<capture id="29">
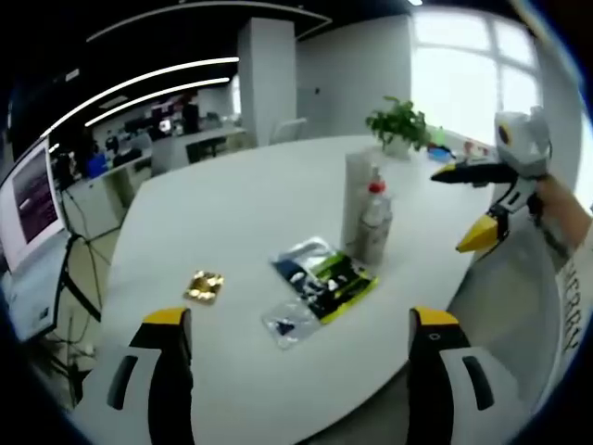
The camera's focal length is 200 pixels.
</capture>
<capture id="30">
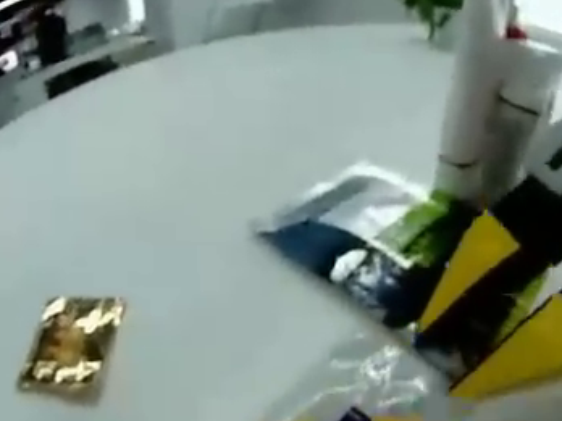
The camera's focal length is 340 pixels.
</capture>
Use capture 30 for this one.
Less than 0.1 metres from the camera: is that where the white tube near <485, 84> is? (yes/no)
No.
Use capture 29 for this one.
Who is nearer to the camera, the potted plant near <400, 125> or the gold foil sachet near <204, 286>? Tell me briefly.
That would be the gold foil sachet.
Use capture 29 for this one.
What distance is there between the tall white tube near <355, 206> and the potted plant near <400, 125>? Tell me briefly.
Roughly 0.852 metres in a straight line.
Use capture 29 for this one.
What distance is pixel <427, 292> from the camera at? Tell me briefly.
I'd say 0.267 metres.
